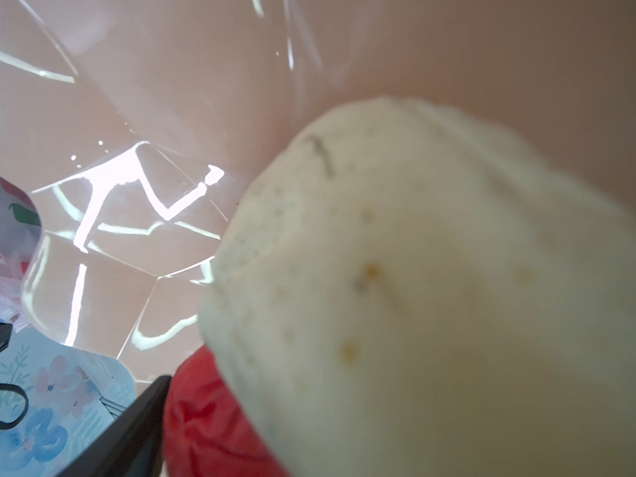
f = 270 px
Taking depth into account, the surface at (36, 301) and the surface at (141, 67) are 102 mm apart.
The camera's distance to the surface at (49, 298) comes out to 100 mm.
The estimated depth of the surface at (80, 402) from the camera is 566 mm.
